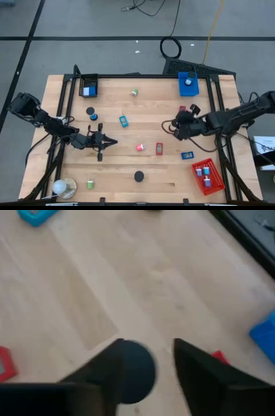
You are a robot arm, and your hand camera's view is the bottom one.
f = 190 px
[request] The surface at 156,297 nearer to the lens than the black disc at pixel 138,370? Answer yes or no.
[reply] No
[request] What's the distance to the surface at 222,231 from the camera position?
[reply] Approximately 37.4 cm
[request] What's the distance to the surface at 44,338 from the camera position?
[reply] Approximately 22.4 cm
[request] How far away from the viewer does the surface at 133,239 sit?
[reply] Approximately 31.7 cm
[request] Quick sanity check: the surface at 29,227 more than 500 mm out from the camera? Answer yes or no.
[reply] No
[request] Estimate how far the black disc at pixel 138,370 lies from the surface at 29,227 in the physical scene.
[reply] Approximately 28.5 cm
